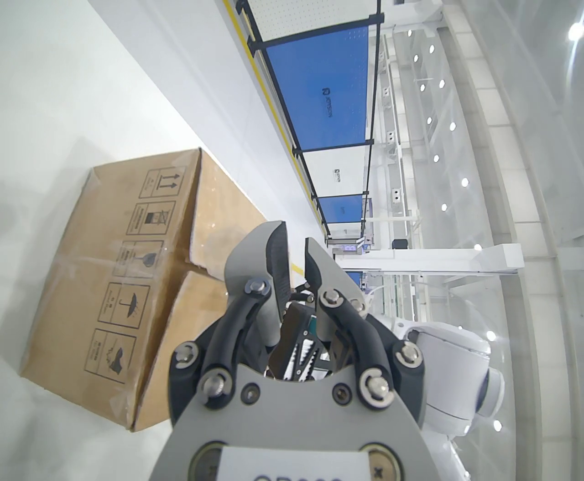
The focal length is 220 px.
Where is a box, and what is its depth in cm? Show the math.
Pixel: (113, 273)
Edge pixels: (81, 405), (199, 149)
Apparent span = √((199 - 81)² + (405 - 149)²) = 282 px
Physical span ≈ 23.0 cm
Depth = focal length · physical span / apparent span = 220 · 23.0 / 282 = 17.9 cm
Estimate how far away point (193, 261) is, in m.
0.183
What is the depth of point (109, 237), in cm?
19.1
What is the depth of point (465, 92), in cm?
529.4
